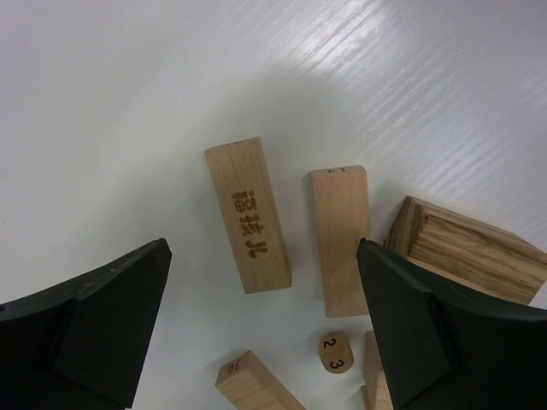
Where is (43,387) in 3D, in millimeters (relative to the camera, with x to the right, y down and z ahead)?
(-50, 39, 71)

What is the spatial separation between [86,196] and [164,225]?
0.143 ft

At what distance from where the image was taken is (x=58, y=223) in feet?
0.595

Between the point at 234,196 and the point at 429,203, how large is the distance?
0.093 m

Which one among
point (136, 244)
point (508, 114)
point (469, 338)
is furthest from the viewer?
point (136, 244)

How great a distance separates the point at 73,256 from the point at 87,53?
10.8 cm

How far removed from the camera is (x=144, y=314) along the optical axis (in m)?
0.122

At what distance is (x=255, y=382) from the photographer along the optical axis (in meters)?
0.188

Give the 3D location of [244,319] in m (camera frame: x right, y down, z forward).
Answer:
(-0.019, 0.065, 0.191)

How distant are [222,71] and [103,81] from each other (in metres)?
0.057

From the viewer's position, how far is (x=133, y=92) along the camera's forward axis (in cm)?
15.7

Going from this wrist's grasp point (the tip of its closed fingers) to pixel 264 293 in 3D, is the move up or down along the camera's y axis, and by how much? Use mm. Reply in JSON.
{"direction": "down", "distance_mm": 30}

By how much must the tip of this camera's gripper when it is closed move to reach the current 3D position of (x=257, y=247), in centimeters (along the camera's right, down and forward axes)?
(-0.2, 0.2, 1.3)

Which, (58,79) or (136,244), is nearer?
(58,79)

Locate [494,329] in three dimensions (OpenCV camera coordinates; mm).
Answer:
(37, 21, 56)

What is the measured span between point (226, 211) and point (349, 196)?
0.057 metres

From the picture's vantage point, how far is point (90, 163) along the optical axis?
0.555 feet

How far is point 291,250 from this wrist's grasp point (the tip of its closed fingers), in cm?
3.1

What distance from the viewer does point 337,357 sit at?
6.97 inches

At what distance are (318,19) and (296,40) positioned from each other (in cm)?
1.2

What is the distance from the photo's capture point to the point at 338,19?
0.141 m

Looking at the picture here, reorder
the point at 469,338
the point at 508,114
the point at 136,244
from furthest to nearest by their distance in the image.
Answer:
the point at 136,244 > the point at 508,114 > the point at 469,338

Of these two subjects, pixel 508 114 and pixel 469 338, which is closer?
pixel 469 338

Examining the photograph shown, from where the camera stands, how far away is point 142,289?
12.0 centimetres

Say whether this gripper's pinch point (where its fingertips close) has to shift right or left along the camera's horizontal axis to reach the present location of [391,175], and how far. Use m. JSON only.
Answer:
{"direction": "right", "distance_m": 0.061}

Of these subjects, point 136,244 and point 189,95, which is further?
point 136,244

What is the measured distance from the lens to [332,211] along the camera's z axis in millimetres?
154
